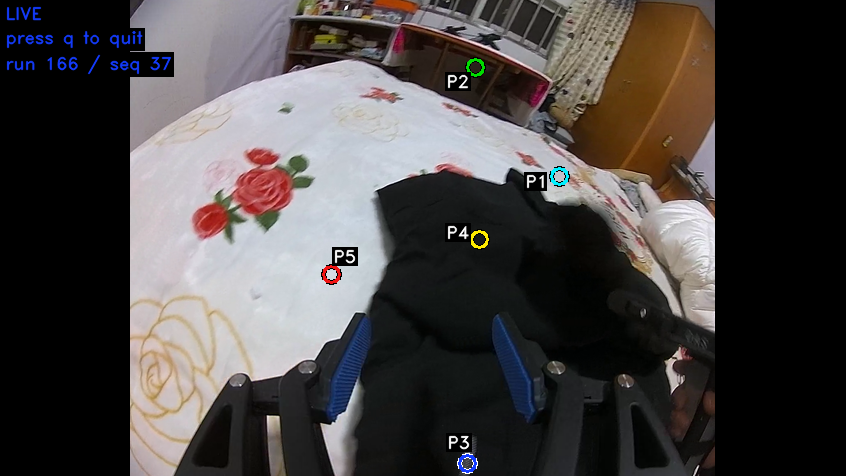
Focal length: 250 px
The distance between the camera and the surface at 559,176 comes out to 761mm.
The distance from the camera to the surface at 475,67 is 1519mm.
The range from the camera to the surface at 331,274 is 235mm.
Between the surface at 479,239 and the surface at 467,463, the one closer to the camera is the surface at 467,463.
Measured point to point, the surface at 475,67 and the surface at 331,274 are 1876mm apart.
